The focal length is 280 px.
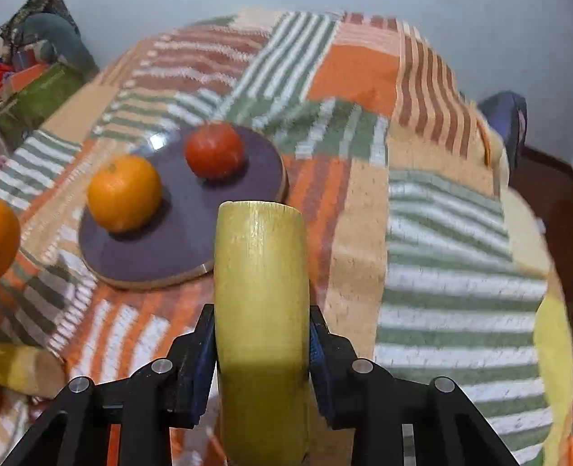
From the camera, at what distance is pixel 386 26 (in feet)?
1.351

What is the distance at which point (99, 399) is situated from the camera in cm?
5.7

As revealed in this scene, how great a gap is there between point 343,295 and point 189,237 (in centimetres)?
11.6

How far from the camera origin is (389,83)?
12.61 inches

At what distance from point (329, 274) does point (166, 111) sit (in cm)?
31.3

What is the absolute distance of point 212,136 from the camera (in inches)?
8.32

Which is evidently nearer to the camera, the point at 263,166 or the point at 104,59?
the point at 263,166

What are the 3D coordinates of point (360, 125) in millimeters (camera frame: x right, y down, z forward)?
(90, -128, 309)

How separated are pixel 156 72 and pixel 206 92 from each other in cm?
12.0

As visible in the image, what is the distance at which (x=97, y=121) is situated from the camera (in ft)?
1.096

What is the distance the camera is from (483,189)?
22.1 centimetres

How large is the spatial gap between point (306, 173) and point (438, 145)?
20.0cm

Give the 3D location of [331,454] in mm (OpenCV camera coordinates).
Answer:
(24, 103, 100)

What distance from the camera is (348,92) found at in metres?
0.310

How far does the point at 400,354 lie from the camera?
14.4cm

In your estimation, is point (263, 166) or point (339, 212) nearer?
point (339, 212)

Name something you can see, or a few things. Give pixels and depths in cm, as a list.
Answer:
- striped cloth [448, 263]: 15.5 cm
- plate [186, 240]: 19.5 cm

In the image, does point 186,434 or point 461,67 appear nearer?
point 186,434
